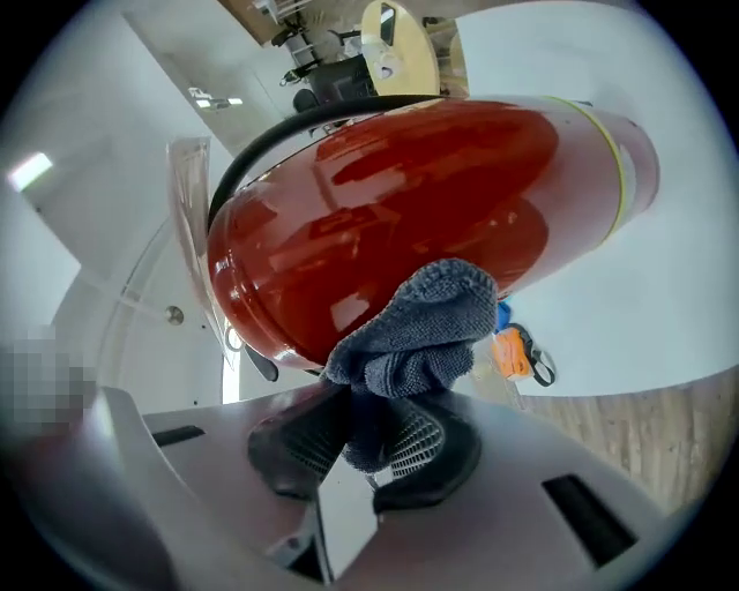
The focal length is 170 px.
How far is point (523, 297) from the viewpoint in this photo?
0.430 metres

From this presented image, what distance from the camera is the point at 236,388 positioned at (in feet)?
4.655
